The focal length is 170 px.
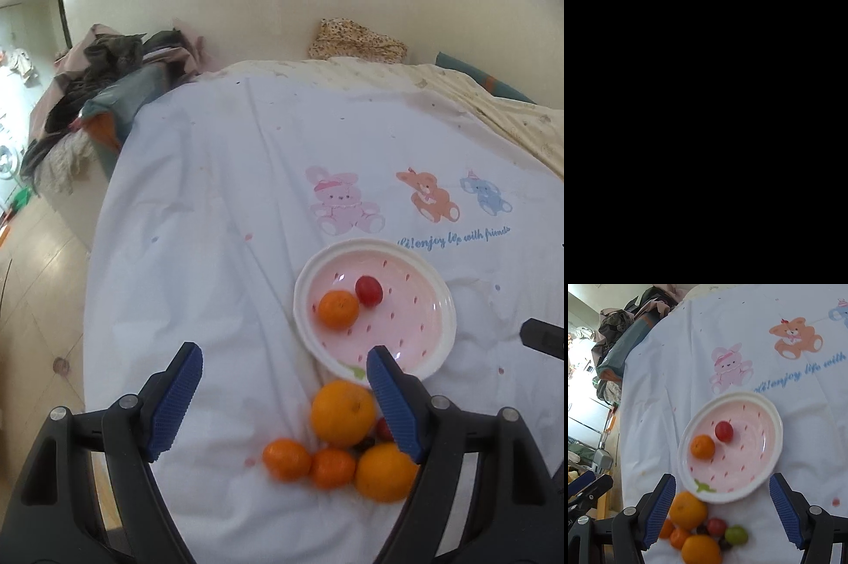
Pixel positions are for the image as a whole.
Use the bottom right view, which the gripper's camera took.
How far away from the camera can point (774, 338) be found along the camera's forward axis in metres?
0.33

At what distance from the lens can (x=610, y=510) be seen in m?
1.22

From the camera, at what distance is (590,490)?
0.498 ft

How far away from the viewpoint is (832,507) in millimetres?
149

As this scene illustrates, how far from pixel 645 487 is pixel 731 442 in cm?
21.3

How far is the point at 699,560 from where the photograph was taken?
177 millimetres

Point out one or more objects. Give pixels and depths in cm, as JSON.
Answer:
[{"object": "red cherry tomato", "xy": [724, 431], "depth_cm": 29.3}, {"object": "pink strawberry-print plate", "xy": [769, 459], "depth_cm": 23.2}]

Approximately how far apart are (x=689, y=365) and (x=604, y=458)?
170.3 cm

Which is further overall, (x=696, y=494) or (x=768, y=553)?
(x=696, y=494)

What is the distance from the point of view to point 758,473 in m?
0.23

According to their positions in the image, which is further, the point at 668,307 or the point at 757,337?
the point at 668,307

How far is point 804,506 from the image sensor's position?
7.3cm

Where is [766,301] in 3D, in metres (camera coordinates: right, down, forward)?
(0.167, -0.378, 0.413)

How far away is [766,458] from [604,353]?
37.33 inches

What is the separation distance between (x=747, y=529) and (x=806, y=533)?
0.18m

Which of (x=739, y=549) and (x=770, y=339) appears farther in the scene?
(x=770, y=339)

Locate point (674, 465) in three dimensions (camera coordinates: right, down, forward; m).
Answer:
(-0.067, 0.083, 0.338)

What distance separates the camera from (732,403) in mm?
324
